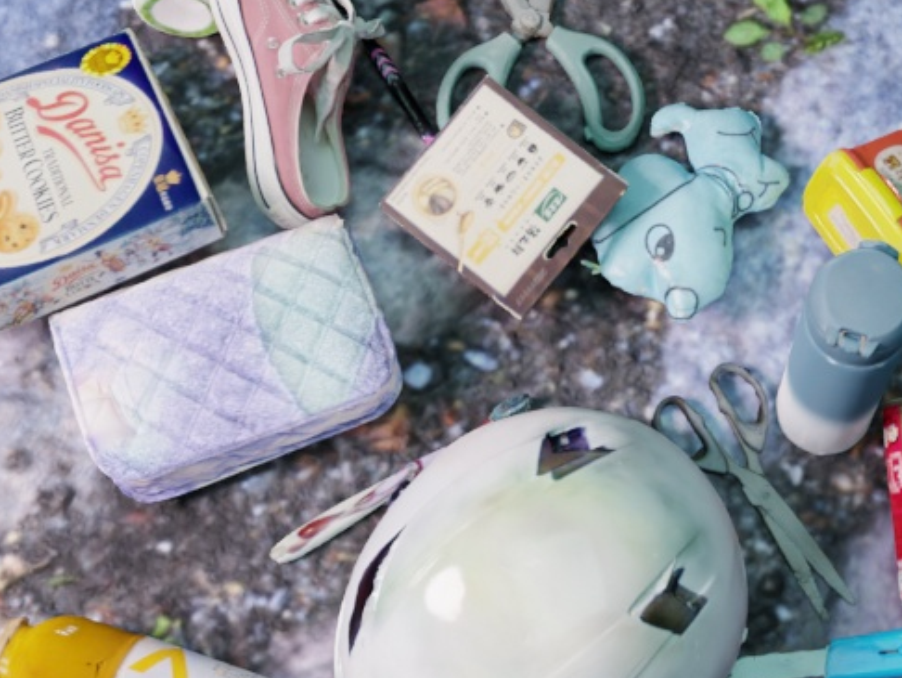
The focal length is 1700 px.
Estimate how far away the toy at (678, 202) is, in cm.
113.7
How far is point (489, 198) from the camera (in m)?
1.088
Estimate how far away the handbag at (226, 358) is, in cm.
105.9
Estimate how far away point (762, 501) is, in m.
1.076
